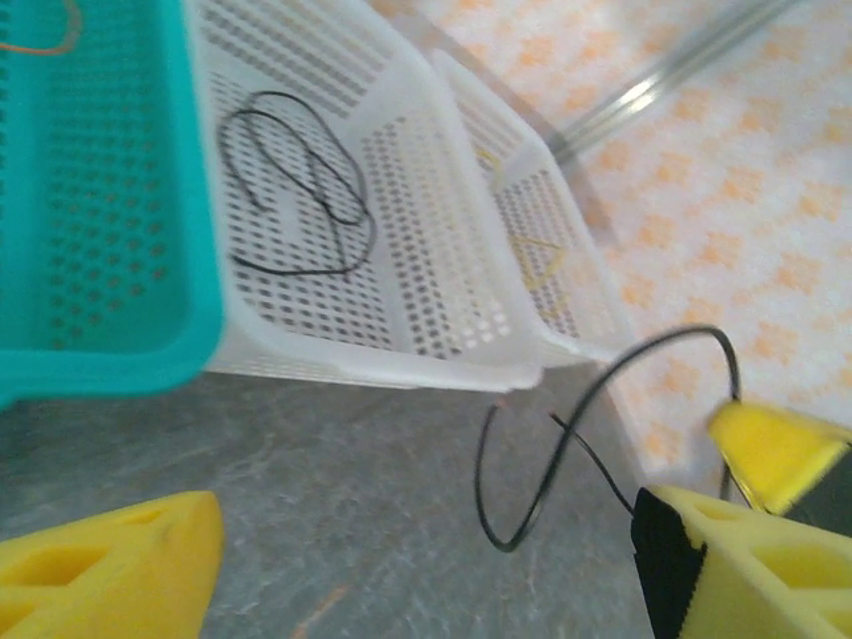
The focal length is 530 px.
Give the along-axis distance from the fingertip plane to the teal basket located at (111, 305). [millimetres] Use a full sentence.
Measured along the approach axis, the fingertips are short of the teal basket located at (111, 305) by 117 mm.

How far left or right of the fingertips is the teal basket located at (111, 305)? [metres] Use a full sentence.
I need to move sideways to line up with the teal basket located at (111, 305), and the move is 0.125 m left.

